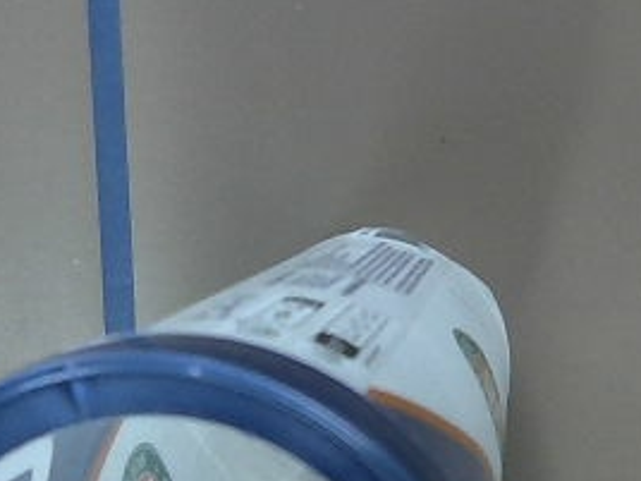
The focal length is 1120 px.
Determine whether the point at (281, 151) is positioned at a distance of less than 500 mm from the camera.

Yes

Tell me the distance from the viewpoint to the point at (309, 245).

357 mm

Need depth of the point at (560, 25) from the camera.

350 mm

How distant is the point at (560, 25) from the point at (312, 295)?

176 mm

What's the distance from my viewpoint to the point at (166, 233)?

359 mm

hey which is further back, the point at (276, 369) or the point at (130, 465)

The point at (130, 465)

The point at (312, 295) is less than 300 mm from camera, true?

Yes

